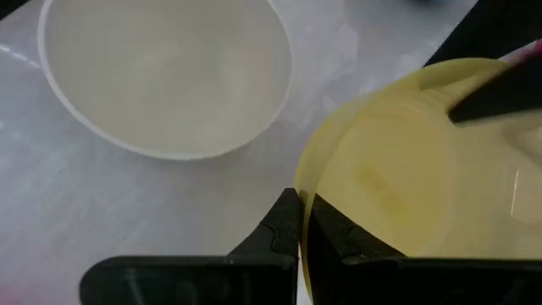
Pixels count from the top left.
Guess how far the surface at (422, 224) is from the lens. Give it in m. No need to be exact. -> 0.15 metres.
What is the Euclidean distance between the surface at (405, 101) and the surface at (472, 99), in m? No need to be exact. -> 0.03 metres.
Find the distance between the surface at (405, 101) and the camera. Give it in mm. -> 134 millimetres.
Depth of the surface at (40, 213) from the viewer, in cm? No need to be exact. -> 19 centimetres.
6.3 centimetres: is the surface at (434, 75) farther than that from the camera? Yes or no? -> Yes.
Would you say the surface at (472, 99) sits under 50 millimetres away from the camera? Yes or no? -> No.
